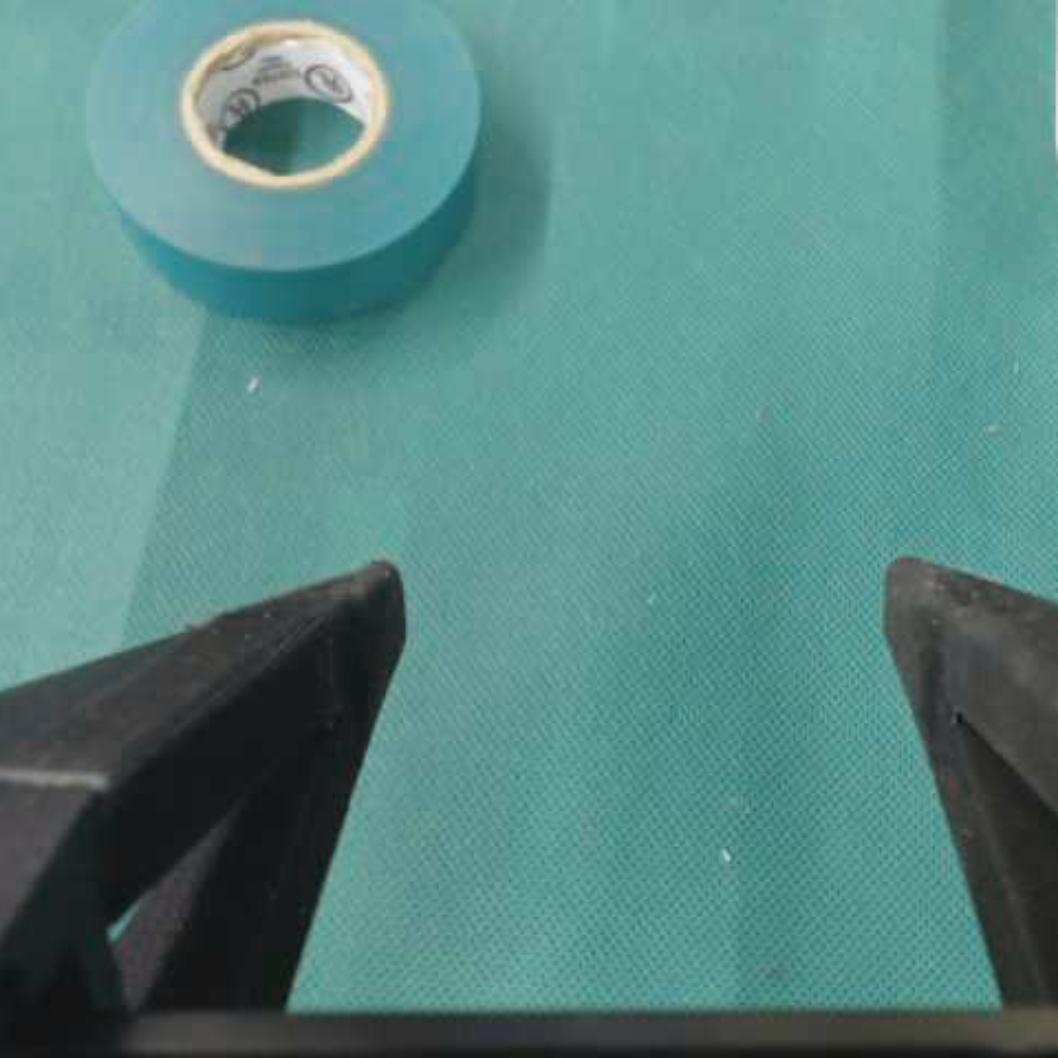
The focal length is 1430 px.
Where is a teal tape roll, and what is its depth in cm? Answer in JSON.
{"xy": [320, 243], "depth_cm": 25.4}
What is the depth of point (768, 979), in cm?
23.3
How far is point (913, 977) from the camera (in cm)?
23.4
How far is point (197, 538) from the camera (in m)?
0.252
